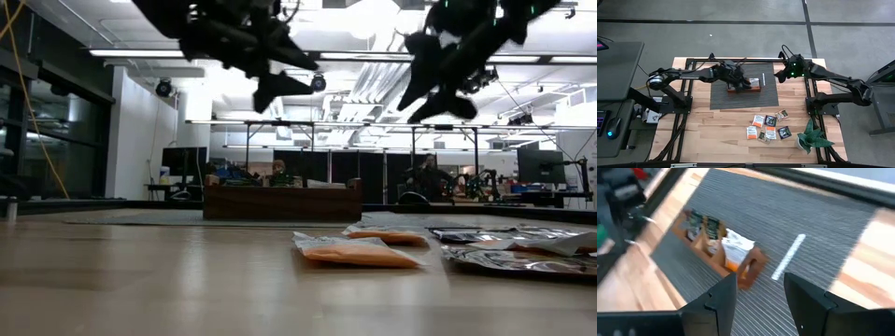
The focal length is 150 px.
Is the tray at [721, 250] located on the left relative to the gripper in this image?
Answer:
Yes.
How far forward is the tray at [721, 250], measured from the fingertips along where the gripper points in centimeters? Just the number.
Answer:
20
